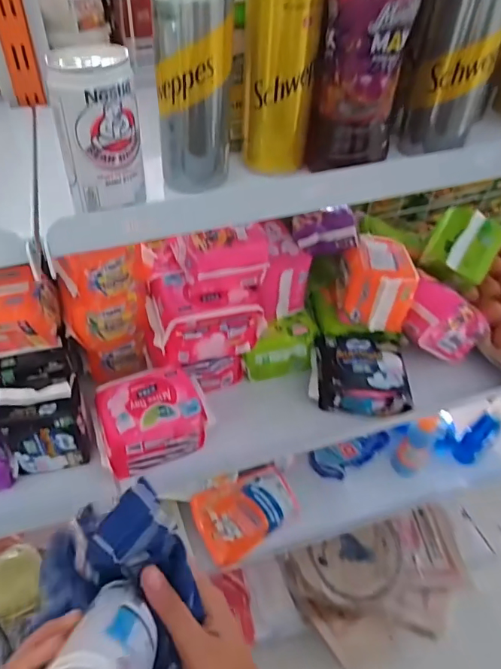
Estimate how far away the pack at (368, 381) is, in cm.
64.4
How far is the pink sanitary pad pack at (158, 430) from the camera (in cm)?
59.5
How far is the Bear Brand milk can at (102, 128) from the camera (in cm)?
28.9
